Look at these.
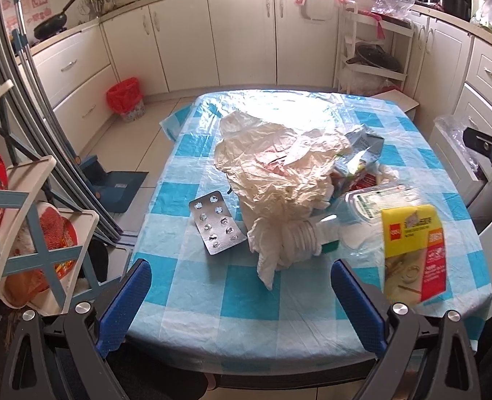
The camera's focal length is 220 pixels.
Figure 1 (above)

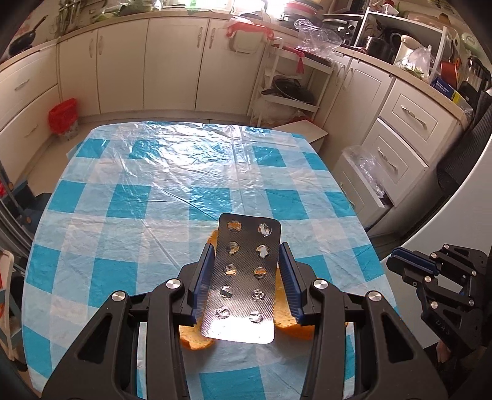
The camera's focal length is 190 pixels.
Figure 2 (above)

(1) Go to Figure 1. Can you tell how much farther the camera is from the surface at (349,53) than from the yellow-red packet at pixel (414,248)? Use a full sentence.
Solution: The additional distance from the camera to the surface at (349,53), beyond the yellow-red packet at pixel (414,248), is 77 centimeters.
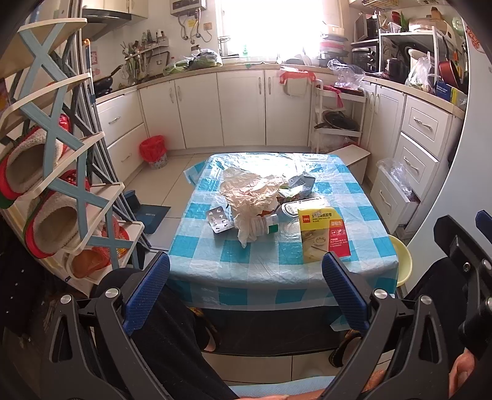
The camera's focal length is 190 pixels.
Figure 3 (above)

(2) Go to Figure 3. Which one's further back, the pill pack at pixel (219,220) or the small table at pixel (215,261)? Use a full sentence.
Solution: Seen from the camera, of the pill pack at pixel (219,220) and the small table at pixel (215,261) the further one is the pill pack.
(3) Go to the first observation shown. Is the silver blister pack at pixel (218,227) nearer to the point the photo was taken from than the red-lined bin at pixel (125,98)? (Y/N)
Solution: Y
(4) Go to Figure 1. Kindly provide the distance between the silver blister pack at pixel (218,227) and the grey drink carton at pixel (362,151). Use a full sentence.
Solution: The actual distance between the silver blister pack at pixel (218,227) and the grey drink carton at pixel (362,151) is close to 23 centimeters.
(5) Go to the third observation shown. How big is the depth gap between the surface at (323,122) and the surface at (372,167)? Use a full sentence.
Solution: The additional distance from the camera to the surface at (323,122), beyond the surface at (372,167), is 18 centimeters.
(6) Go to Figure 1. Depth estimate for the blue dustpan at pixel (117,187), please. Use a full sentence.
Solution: The z-distance from the camera to the blue dustpan at pixel (117,187) is 82 centimeters.
